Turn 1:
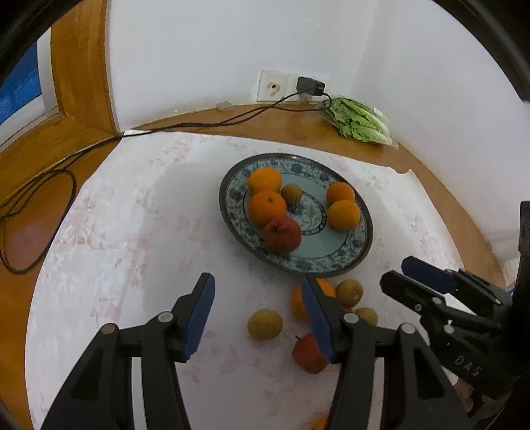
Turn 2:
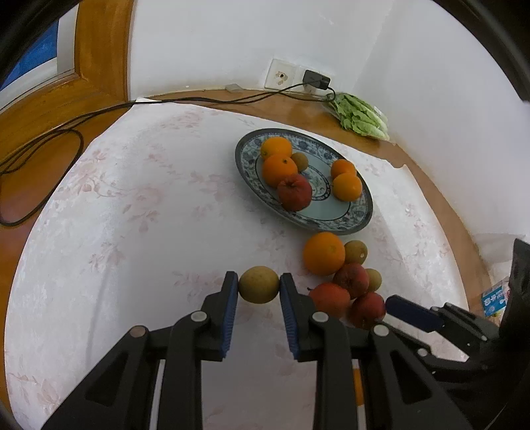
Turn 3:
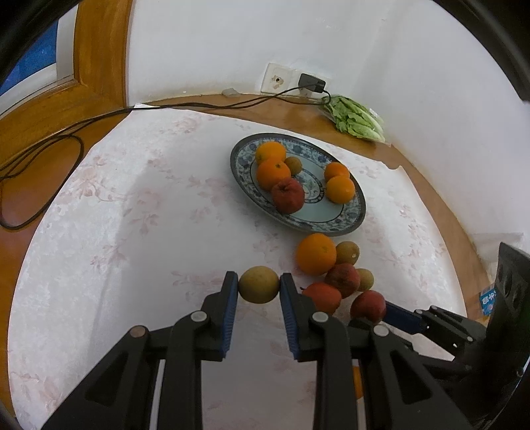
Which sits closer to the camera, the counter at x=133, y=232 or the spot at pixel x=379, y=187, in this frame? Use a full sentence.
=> Of the spot at pixel x=379, y=187 and the counter at x=133, y=232, the one nearer the lens is the counter at x=133, y=232.
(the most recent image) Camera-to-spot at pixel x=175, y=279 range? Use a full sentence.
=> The camera sees the spot at pixel x=175, y=279 at a depth of 14.0 centimeters.
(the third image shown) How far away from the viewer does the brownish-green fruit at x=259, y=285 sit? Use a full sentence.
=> The camera is separated from the brownish-green fruit at x=259, y=285 by 11.2 centimeters.
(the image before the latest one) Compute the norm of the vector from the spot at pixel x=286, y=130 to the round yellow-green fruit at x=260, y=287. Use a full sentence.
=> Measured point to point, the spot at pixel x=286, y=130 and the round yellow-green fruit at x=260, y=287 are 23.3 centimeters apart.
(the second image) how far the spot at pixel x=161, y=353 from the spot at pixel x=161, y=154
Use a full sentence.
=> distance from the spot at pixel x=161, y=353 to the spot at pixel x=161, y=154 is roughly 20.3 centimeters
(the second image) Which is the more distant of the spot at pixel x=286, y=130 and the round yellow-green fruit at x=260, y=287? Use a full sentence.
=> Between the round yellow-green fruit at x=260, y=287 and the spot at pixel x=286, y=130, the one that lies farther from the camera is the spot at pixel x=286, y=130.
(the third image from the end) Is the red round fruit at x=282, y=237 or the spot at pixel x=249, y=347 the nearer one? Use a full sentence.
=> Comparing how far the red round fruit at x=282, y=237 and the spot at pixel x=249, y=347 are from the camera, the nearer is the spot at pixel x=249, y=347.
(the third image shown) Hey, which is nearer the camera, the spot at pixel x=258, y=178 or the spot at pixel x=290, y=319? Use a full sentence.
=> When the spot at pixel x=258, y=178 and the spot at pixel x=290, y=319 are compared by distance to the camera, the closer is the spot at pixel x=290, y=319.
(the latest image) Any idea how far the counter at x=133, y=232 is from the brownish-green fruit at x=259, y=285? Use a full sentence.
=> The segment joining the counter at x=133, y=232 and the brownish-green fruit at x=259, y=285 has a length of 11.7 centimeters.
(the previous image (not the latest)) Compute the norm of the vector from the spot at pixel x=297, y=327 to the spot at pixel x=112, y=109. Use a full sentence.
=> From the spot at pixel x=297, y=327 to the spot at pixel x=112, y=109 it is 41.3 centimeters.
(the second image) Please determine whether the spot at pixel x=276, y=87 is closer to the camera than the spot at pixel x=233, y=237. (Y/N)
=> N
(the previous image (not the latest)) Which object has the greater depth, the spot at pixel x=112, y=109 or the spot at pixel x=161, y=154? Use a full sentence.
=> Between the spot at pixel x=112, y=109 and the spot at pixel x=161, y=154, the object deeper in the scene is the spot at pixel x=112, y=109.
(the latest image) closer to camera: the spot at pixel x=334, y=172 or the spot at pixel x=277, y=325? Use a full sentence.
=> Of the spot at pixel x=334, y=172 and the spot at pixel x=277, y=325, the camera is closer to the spot at pixel x=277, y=325.
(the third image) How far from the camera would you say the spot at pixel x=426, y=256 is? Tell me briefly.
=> The depth of the spot at pixel x=426, y=256 is 23.8 centimeters.
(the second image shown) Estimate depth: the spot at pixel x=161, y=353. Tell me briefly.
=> The depth of the spot at pixel x=161, y=353 is 6.4 centimeters.
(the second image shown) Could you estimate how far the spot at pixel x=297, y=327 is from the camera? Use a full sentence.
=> The spot at pixel x=297, y=327 lies at roughly 7.4 centimeters from the camera.
